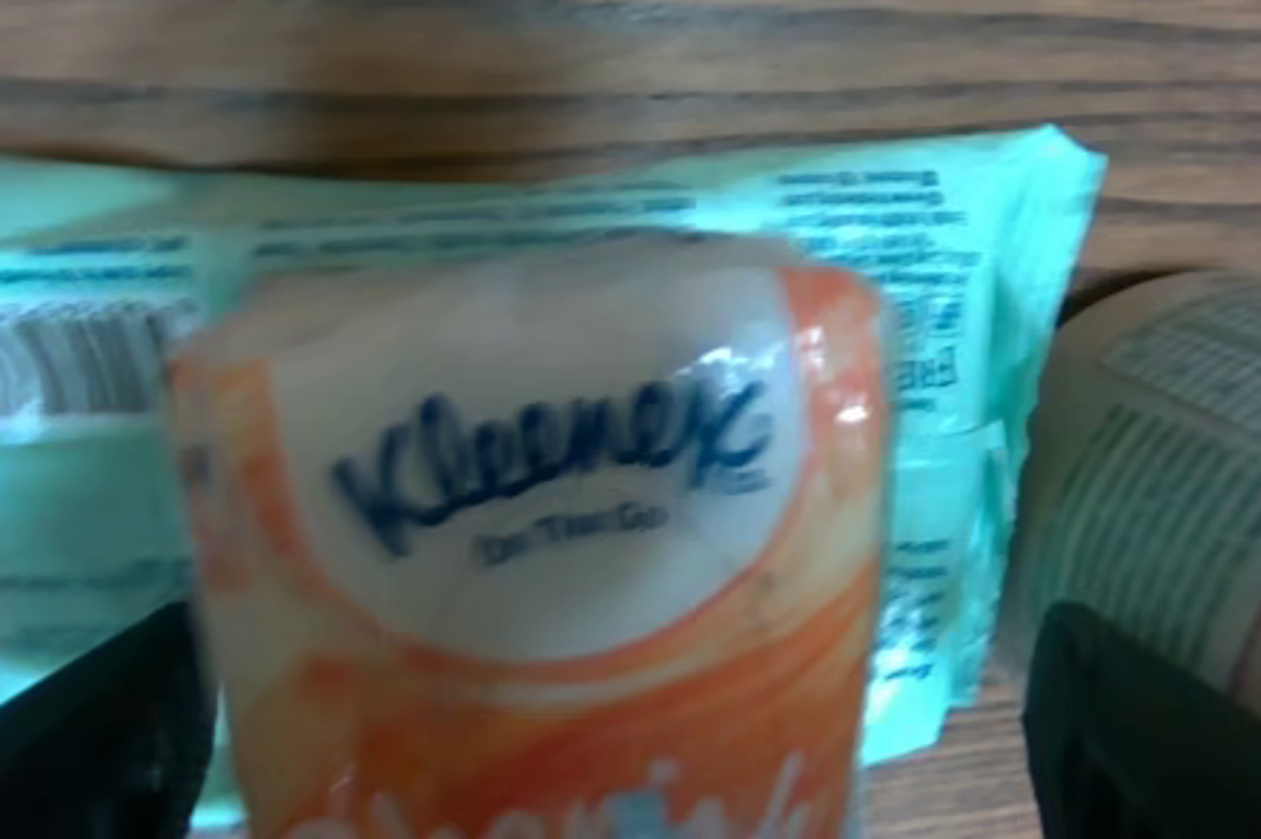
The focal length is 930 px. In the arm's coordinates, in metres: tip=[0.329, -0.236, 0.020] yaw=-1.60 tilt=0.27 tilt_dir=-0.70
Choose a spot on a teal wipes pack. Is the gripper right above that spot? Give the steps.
Teal wipes pack: at (73, 262)
Where the gripper would land: (597, 655)
Error right in the picture ≈ -0.049 m
Error up in the picture ≈ 0.040 m
Picture right, in the arm's axes = (cos(yaw), sin(yaw)) = (cos(-1.60), sin(-1.60)) = (-0.029, -1.000)
Picture up, in the arm's axes = (-sin(yaw), cos(yaw)) = (1.000, -0.029)
Move = error right × picture right + error up × picture up = -0.049 × (-0.029, -1.000) + 0.040 × (1.000, -0.029) = (0.041, 0.048) m
Goal = tip + move = (0.329, -0.236) + (0.041, 0.048) = (0.370, -0.188) m
Length of the move = √(0.041² + 0.048²) = 0.063 m
Lined up (within 0.02 m)? 0.063 ≥ 0.02, so no
